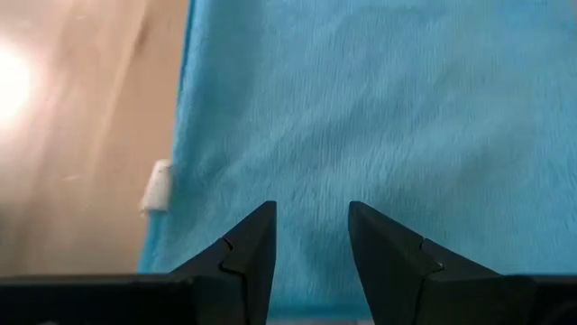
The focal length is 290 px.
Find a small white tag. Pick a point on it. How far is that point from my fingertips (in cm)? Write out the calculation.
Where the fingertips would meet: pixel (317, 216), depth ≈ 11.0 cm
Small white tag: pixel (160, 184), depth ≈ 13.9 cm
Ahead = object depth - fingertip depth = 13.9 - 11.0 = 2.9 cm
Right of the fingertips ≈ -7.3 cm
Down from the fingertips ≈ -1.0 cm
Total distance = √(ahead² + right² + down²) = √(2.9² + (-7.3)² + (-1.0)²) = 7.9 cm
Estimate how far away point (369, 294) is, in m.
0.09
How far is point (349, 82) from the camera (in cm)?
14.9
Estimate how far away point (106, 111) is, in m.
0.15
